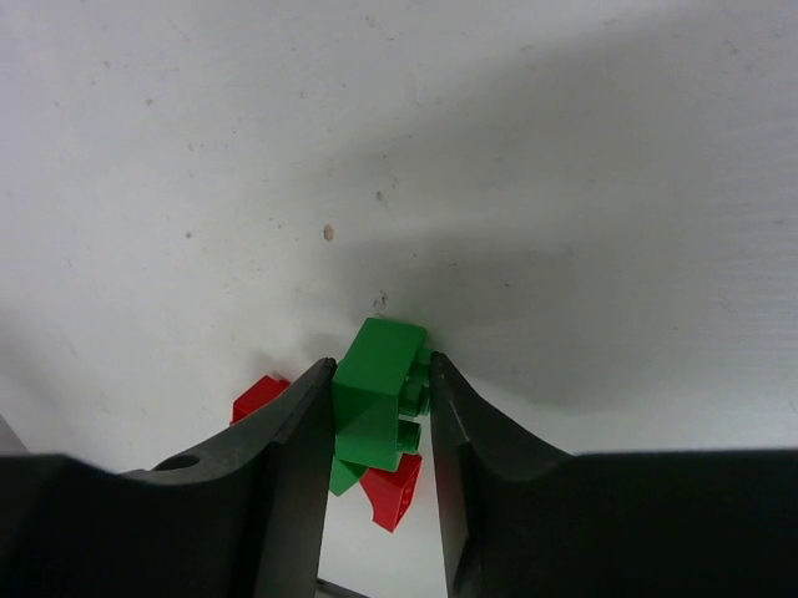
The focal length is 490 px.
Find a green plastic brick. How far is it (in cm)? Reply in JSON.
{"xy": [380, 380], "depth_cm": 13.0}
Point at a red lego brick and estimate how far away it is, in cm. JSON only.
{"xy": [242, 404], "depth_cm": 18.7}
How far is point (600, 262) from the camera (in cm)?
11.5
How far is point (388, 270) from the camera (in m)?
0.148
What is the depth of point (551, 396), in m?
0.140
